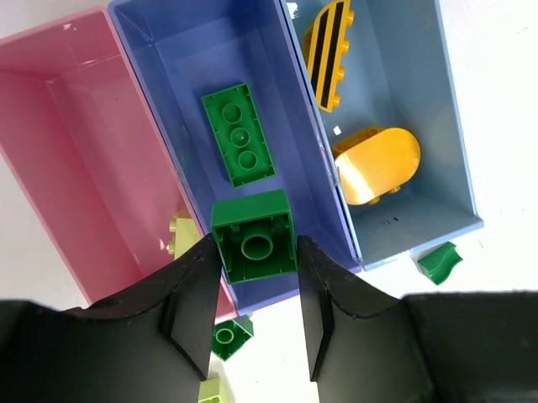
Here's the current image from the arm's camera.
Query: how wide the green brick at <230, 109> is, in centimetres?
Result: 3.1 centimetres, roughly.
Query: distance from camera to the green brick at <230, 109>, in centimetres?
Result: I'd estimate 21.5 centimetres.
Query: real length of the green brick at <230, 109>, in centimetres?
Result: I'd put the green brick at <230, 109> at 6.3 centimetres.
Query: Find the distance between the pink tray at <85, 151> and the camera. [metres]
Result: It's 0.220 metres away.
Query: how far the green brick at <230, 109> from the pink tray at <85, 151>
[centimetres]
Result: Best guess: 10.3 centimetres.
